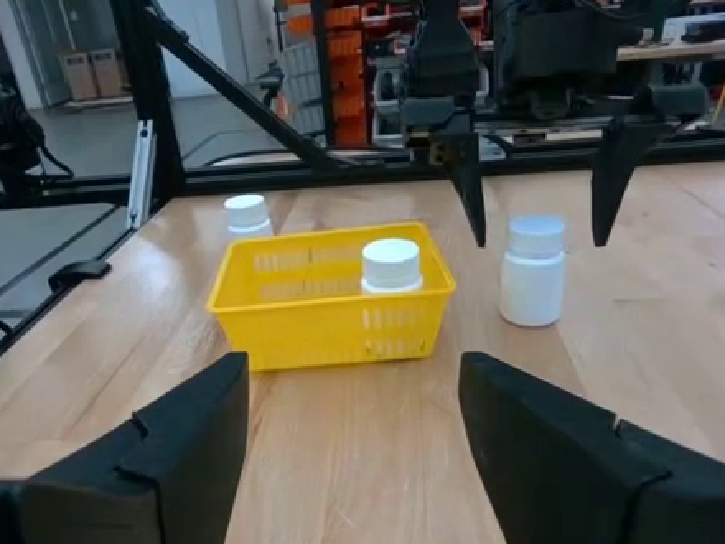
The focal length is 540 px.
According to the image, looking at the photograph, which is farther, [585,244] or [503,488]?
[585,244]

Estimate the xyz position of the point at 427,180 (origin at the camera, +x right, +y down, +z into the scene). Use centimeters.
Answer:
(8.0, -11.6, 69.6)

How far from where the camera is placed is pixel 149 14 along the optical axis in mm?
615

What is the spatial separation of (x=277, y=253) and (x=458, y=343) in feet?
0.500

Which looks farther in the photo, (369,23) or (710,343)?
(369,23)

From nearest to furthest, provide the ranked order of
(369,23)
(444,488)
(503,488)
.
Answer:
(503,488)
(444,488)
(369,23)

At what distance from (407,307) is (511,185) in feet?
1.232

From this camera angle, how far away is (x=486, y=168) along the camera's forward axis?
686 millimetres

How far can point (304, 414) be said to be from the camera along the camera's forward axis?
0.319 meters

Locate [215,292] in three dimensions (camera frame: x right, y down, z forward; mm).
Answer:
(-97, 14, 342)

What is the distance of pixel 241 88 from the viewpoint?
2.174ft

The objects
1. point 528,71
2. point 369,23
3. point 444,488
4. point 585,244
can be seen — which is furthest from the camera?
point 369,23

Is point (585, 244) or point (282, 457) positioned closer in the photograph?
point (282, 457)

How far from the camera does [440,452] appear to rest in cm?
28.8

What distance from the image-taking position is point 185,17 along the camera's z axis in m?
4.810

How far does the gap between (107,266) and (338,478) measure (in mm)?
369

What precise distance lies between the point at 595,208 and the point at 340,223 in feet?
0.926

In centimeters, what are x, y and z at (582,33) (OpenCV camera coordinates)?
(11.9, -13.0, 30.9)

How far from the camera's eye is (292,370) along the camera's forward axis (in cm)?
35.8

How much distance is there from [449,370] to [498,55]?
203mm

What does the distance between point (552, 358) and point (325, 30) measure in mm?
2438

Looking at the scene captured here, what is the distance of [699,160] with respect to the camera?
0.672 metres

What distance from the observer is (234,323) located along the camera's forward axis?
12.89 inches
